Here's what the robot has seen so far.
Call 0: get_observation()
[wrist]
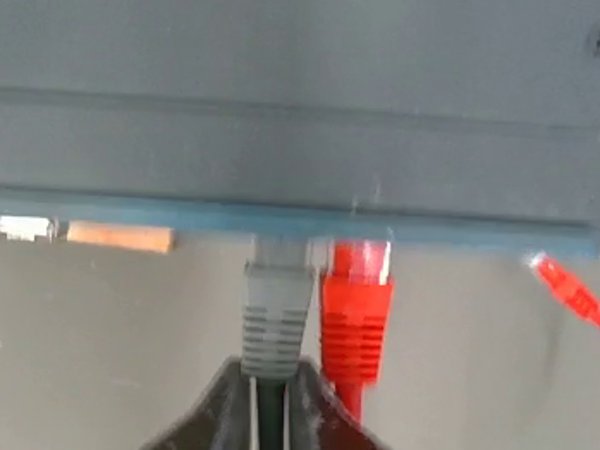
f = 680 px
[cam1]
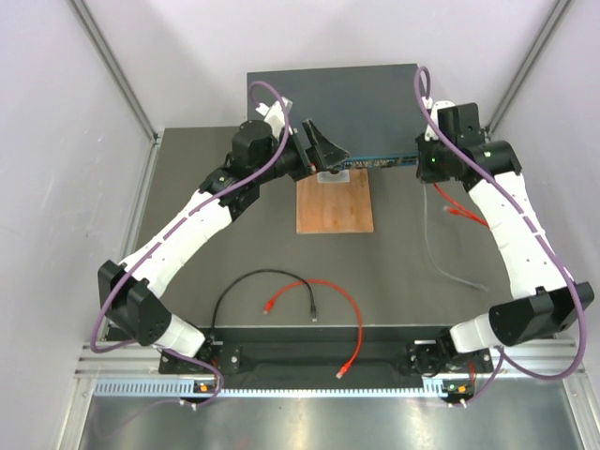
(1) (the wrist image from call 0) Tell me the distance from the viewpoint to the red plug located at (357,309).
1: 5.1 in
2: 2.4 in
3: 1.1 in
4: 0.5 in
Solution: 1
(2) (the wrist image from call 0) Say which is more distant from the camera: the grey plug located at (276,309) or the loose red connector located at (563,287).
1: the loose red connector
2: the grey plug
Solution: 1
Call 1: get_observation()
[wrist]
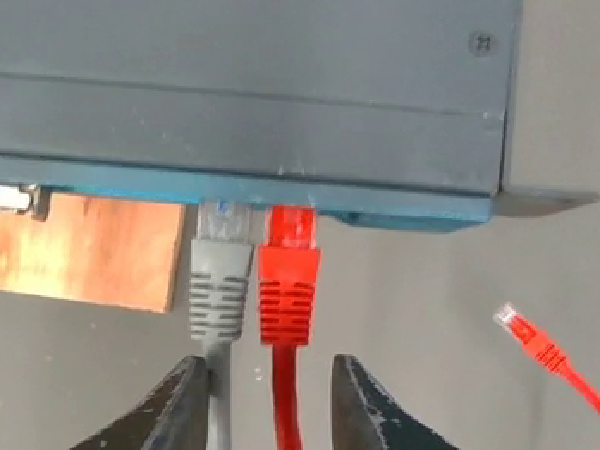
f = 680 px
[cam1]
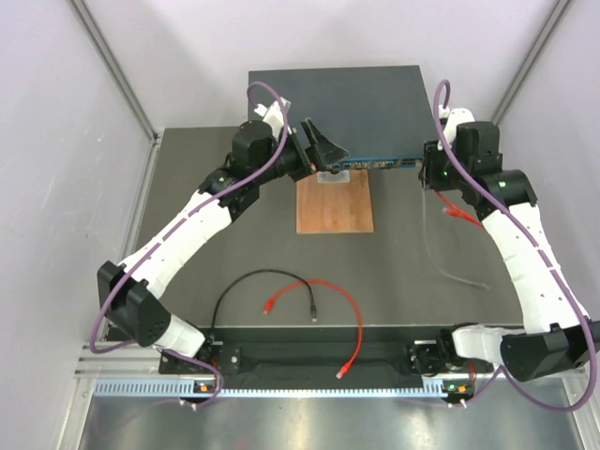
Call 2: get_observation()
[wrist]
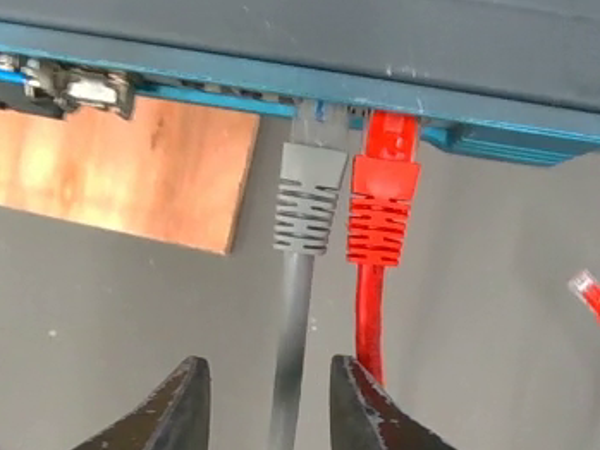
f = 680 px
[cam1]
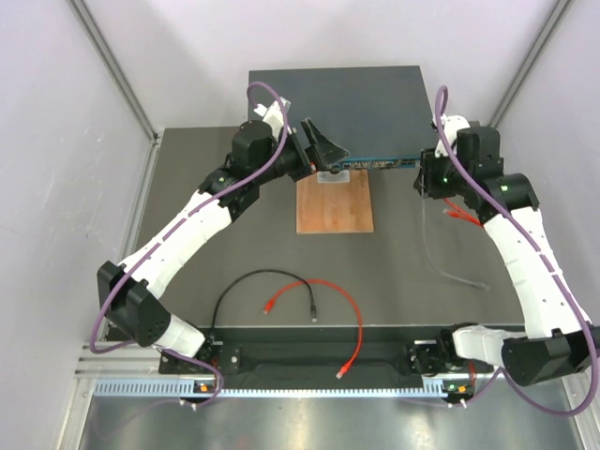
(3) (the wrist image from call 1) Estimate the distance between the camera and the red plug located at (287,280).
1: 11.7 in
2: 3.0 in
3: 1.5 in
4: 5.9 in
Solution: 4
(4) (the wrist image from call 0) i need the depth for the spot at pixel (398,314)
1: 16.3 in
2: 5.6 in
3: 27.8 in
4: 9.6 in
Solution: 1
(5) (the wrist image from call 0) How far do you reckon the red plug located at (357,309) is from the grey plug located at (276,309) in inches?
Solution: 0.6 in.
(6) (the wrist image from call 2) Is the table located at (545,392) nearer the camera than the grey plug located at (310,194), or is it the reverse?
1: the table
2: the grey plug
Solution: 2
